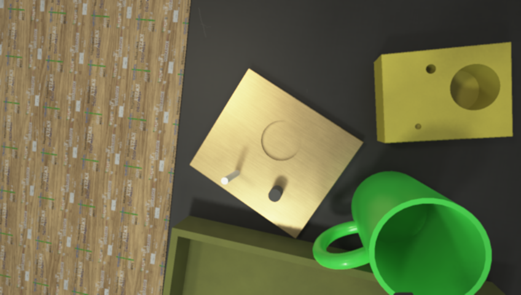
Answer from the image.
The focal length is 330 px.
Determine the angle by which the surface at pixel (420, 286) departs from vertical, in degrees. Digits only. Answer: 0
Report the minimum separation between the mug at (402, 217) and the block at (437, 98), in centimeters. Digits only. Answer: 2.8
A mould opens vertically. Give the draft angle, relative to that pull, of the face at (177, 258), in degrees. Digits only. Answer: 1
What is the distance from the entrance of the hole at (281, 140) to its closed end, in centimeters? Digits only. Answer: 0.3
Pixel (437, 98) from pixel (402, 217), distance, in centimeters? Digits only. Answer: 10.7
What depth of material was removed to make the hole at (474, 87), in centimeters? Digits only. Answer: 3.3
